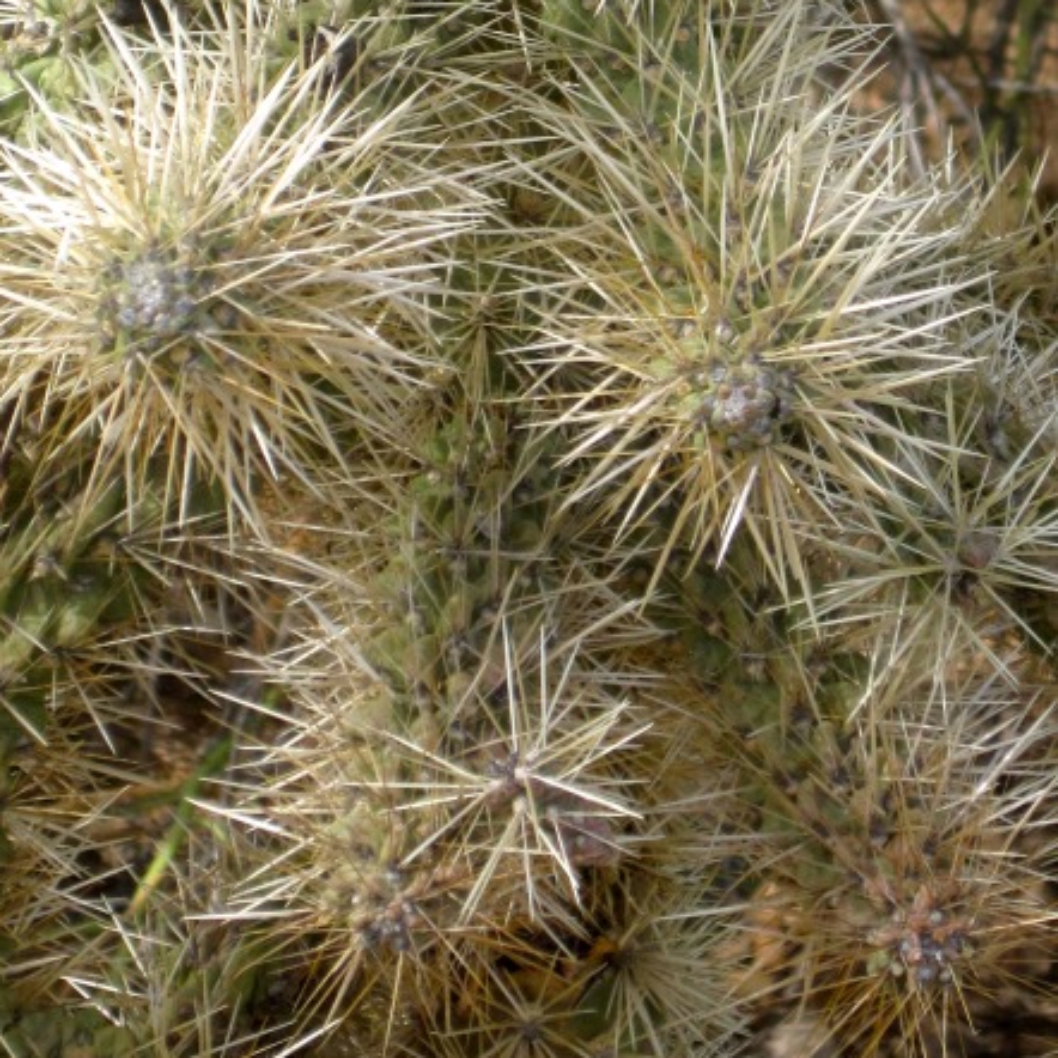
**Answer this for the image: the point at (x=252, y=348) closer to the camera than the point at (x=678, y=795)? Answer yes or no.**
yes

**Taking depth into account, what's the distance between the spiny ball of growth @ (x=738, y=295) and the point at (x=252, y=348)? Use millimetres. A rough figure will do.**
roughly 82 millimetres

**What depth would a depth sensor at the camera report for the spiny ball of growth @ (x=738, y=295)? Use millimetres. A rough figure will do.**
roughly 496 millimetres

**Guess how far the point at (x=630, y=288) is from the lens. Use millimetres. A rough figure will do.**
roughly 508 millimetres

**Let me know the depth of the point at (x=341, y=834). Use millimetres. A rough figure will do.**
roughly 508 millimetres

